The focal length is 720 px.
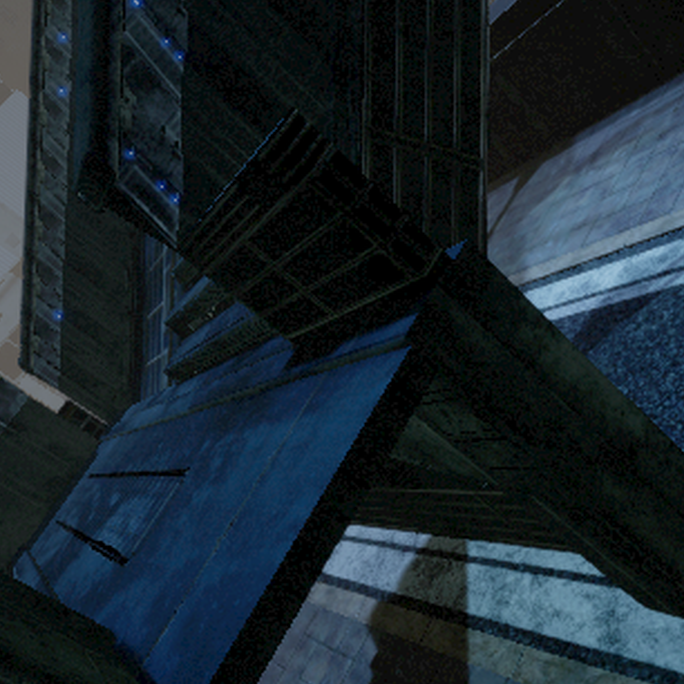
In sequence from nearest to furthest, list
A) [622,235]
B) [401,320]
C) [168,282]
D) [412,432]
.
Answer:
[401,320]
[412,432]
[168,282]
[622,235]

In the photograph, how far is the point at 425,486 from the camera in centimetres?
319

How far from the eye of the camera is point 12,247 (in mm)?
64167

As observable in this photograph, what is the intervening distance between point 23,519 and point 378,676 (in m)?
3.41

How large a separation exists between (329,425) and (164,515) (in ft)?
3.74

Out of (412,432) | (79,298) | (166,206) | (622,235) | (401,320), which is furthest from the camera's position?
(622,235)

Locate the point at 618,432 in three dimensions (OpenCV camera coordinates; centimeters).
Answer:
(80, 27, 201)

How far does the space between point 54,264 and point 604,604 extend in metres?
5.37

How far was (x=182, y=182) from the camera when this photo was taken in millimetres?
2564

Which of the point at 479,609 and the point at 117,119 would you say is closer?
the point at 117,119

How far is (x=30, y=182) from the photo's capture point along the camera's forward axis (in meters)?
6.52

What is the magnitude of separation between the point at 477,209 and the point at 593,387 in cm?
124

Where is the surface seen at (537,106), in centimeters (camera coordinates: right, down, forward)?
(297, -344, 1137)

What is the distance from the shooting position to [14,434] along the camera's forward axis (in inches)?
245

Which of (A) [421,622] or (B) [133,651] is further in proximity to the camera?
(A) [421,622]

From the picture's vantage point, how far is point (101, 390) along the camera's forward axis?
6.59m

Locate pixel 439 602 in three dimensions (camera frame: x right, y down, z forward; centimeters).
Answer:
(89, 239, 622)

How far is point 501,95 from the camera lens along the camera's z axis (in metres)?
11.6

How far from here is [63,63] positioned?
7009 millimetres

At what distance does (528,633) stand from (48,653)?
14.6 feet

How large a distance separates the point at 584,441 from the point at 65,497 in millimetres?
5005

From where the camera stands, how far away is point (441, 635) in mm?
5790

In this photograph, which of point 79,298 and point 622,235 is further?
point 622,235
